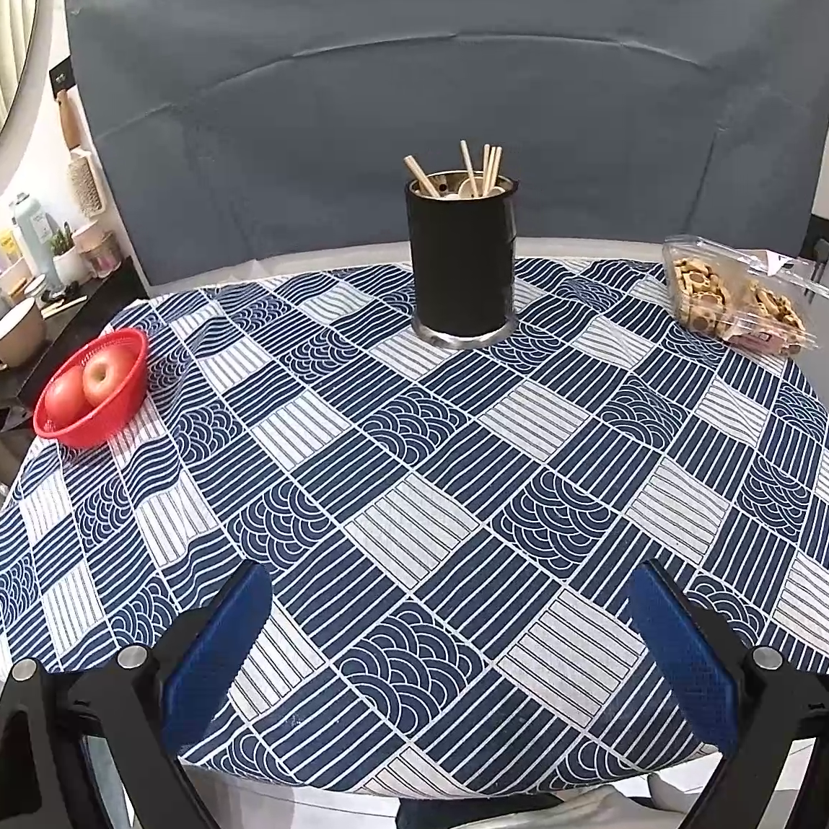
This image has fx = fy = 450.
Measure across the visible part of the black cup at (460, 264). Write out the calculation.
Real size ≈ 9.6 cm
Edge pixels: (412, 266), (513, 262)
Size in the image = sqrt((513 - 412)^2 + (266 - 262)^2) = 101 px
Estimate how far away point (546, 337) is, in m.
0.456
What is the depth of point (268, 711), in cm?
23.2
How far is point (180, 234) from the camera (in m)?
0.575
